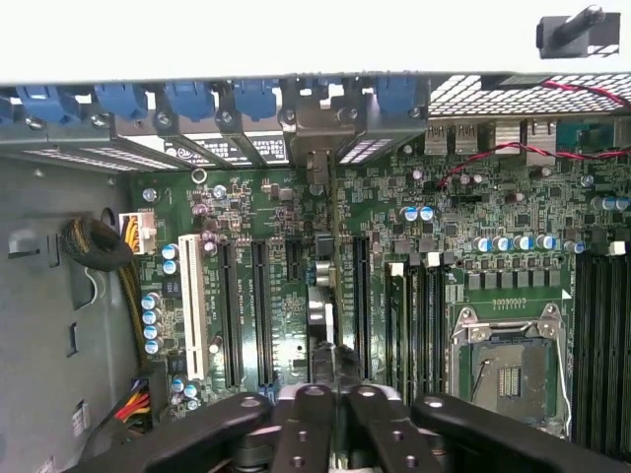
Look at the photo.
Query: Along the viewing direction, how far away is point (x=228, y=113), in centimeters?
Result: Looks like 12.3 centimeters.
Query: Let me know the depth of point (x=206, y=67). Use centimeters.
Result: The camera is 8.4 centimeters from point (x=206, y=67).
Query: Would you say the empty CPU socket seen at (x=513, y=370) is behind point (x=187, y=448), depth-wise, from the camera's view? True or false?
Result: true
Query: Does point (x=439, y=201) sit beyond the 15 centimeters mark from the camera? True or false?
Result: true
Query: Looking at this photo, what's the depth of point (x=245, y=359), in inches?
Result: 9.5 inches or so.
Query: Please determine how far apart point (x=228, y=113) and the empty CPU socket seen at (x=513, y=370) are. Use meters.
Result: My estimate is 0.236 meters.
